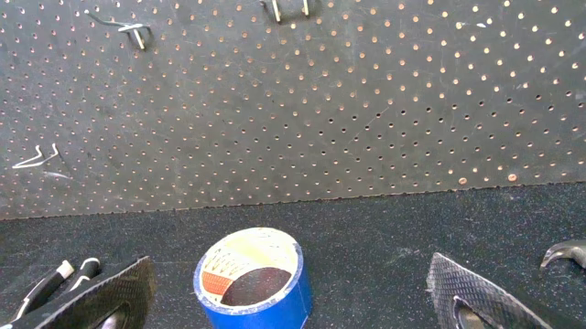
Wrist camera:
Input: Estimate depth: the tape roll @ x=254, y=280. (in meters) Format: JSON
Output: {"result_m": 0.289}
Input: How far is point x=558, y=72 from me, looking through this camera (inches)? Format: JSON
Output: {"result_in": 11.0}
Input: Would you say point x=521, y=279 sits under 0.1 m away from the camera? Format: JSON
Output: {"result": false}
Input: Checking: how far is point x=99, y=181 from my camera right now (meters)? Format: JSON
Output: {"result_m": 0.424}
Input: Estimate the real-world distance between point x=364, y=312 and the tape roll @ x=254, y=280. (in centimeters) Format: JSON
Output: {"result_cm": 10.7}
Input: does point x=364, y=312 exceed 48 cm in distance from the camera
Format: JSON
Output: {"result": false}
